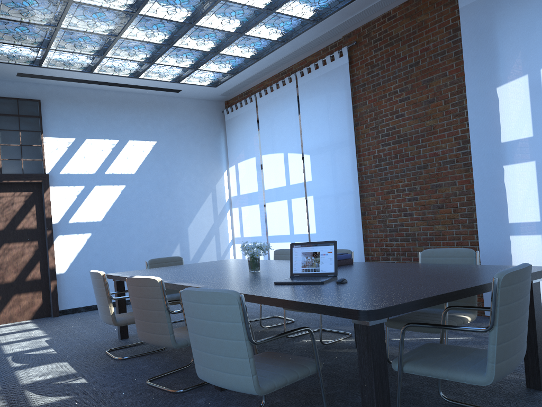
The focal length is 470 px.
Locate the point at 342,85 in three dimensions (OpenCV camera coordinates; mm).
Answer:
(1072, -2047, 7008)

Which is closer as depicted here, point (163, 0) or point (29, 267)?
point (163, 0)

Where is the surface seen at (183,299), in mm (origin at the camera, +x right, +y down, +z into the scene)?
(-505, 446, 2721)

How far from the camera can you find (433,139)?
5.85m

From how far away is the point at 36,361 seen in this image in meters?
5.00

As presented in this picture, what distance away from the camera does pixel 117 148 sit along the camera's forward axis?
8760mm

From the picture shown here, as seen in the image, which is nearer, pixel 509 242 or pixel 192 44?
pixel 509 242

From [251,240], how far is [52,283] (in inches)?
145

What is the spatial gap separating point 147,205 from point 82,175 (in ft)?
4.26

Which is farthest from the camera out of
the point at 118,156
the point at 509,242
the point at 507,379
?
the point at 118,156

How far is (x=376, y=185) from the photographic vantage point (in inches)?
263

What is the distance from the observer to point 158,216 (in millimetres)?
9146

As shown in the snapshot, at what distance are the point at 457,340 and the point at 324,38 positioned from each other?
15.7 ft

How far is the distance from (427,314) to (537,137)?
90.9 inches

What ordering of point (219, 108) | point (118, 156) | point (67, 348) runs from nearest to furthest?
point (67, 348) < point (118, 156) < point (219, 108)

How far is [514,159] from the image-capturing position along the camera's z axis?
496 cm

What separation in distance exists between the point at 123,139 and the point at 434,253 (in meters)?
6.57

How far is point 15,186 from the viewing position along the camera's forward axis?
25.7 feet

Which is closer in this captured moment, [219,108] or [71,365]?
[71,365]

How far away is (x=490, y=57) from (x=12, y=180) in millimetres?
7199

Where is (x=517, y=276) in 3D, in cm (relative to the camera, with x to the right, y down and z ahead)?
(125, 27, 239)

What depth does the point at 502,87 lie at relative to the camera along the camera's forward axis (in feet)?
16.5

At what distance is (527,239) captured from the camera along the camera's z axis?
193 inches
